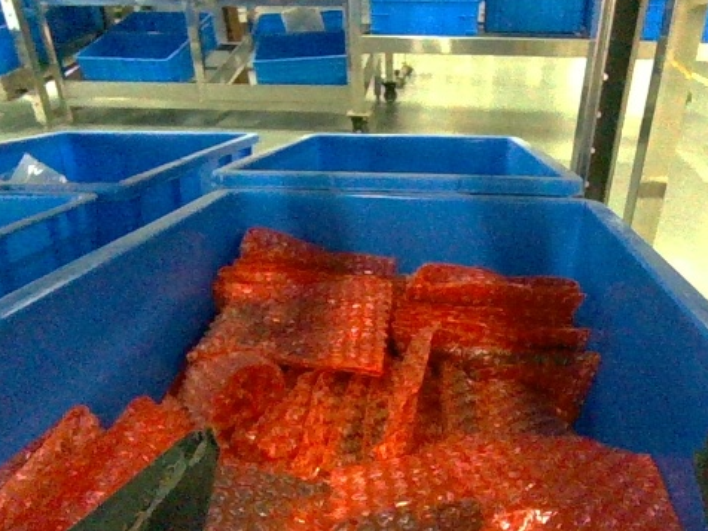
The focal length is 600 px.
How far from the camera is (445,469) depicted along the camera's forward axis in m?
0.274

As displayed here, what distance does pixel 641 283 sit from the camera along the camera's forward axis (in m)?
0.343

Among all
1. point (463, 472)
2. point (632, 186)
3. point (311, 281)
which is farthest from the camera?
point (632, 186)

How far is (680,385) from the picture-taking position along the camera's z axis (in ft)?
0.888

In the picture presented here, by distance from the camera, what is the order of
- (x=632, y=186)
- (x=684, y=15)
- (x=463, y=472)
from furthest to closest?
(x=632, y=186) > (x=684, y=15) > (x=463, y=472)

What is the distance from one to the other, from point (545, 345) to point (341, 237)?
21.4 centimetres

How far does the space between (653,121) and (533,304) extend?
1.414 feet

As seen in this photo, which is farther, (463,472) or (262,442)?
(262,442)

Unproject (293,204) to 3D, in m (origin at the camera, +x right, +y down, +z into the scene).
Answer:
(-0.054, -0.055, 0.557)

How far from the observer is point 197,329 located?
47.6 cm

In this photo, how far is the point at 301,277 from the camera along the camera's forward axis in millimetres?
503

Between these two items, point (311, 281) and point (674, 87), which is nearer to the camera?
point (311, 281)

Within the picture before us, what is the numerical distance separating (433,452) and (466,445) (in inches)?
0.66

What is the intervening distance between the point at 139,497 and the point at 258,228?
467 mm

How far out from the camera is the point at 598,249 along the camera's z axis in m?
0.445

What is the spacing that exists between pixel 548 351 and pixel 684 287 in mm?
139

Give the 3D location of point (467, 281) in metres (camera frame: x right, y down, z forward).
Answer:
(0.087, 0.013, 0.453)

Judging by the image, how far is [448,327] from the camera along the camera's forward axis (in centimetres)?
44.3

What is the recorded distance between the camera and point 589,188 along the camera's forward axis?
2.594ft

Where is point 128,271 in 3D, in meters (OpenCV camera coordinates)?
(-0.142, 0.005, 0.389)

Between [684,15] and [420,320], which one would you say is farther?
[684,15]

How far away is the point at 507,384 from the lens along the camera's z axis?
419mm

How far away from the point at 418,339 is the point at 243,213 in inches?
9.20
